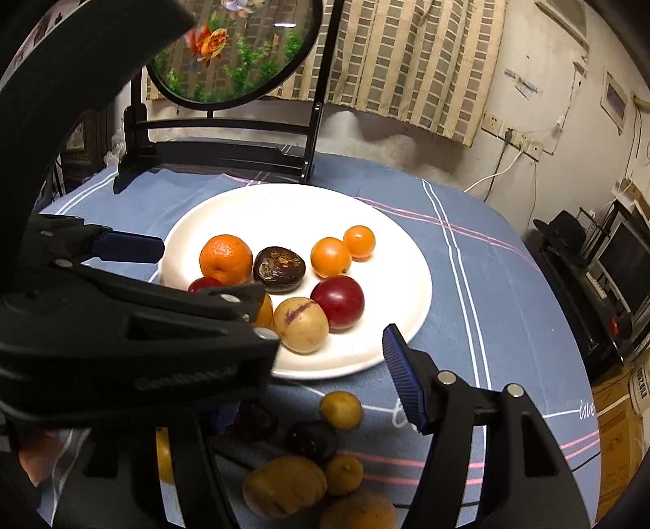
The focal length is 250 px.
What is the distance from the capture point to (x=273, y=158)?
35.8 cm

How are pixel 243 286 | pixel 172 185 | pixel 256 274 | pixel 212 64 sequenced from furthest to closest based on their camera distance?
pixel 172 185, pixel 212 64, pixel 256 274, pixel 243 286

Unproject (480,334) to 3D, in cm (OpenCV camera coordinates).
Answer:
(15.9, 6.9, 20.8)

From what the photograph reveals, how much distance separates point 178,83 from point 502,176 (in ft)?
3.763

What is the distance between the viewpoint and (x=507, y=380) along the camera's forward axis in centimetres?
16.7

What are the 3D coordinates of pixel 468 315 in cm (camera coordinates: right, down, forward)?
(15.3, 5.2, 22.4)

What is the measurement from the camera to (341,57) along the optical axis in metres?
0.652

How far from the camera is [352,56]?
0.668m

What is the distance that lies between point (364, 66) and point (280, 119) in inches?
15.83

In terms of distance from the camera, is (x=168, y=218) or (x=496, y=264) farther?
(x=496, y=264)

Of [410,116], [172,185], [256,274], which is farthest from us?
[410,116]

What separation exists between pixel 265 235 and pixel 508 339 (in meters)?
0.294

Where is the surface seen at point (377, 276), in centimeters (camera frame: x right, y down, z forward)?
(5.7, 1.1, 25.2)

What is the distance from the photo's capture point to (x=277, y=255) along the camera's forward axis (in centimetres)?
21.2

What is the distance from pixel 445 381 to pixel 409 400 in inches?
0.57

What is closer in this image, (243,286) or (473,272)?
(243,286)

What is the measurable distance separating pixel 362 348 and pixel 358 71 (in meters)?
0.928

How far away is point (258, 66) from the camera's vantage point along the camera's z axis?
264mm

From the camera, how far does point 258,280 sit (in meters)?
0.202

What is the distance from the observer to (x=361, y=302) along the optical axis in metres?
0.181

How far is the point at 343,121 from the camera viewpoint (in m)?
0.860

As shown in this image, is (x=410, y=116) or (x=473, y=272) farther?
(x=410, y=116)
